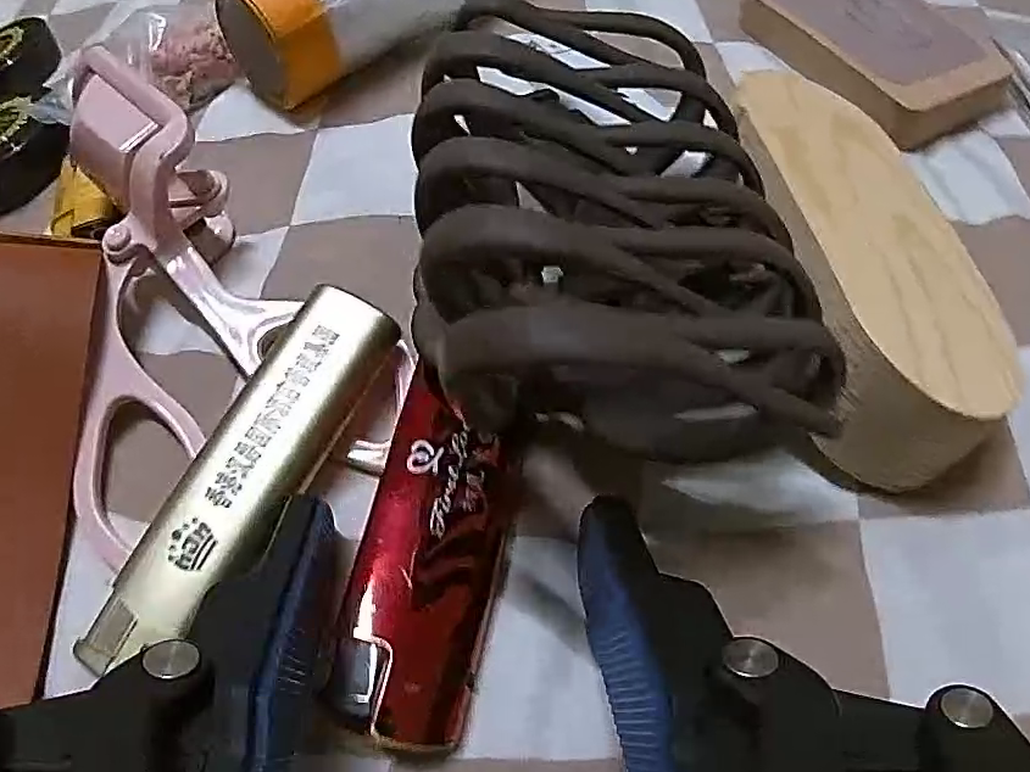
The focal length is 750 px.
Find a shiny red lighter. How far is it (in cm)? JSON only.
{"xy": [434, 561], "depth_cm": 10.8}
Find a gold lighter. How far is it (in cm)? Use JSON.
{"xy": [257, 452], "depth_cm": 12.2}
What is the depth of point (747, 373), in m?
0.087
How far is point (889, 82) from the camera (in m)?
0.170
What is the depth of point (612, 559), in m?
0.099
